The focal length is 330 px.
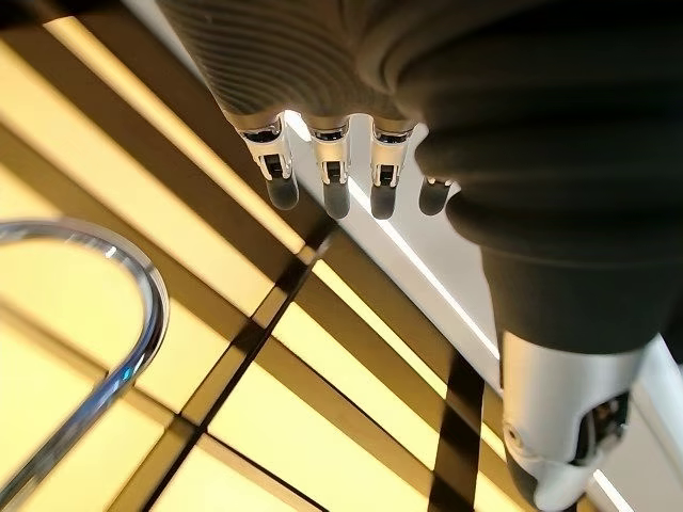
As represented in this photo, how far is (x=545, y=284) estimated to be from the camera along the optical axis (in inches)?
2.47

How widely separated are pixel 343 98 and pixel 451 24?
45mm

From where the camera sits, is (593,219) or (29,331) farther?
(29,331)

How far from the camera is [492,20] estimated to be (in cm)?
4.8

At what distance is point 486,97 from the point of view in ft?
0.178

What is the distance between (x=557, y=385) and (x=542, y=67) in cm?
6.0

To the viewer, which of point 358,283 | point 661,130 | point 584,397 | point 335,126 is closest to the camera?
point 661,130

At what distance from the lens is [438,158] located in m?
0.066

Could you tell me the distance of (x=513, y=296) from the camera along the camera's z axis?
0.069m

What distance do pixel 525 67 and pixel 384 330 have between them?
38.51 inches

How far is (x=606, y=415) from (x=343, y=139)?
13.6 cm

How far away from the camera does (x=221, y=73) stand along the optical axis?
0.086 metres

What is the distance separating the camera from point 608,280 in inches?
2.26

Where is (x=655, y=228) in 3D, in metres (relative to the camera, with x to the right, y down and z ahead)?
(0.048, -0.007, 0.053)

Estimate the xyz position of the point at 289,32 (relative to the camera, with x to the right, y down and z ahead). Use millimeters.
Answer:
(-12, -51, 70)

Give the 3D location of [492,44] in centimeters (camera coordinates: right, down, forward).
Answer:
(2.1, -3.4, 4.9)

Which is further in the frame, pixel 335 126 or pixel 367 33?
pixel 335 126

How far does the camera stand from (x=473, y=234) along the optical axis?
69 millimetres

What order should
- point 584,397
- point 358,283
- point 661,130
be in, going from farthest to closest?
1. point 358,283
2. point 584,397
3. point 661,130

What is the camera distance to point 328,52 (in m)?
0.074

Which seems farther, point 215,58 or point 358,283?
point 358,283
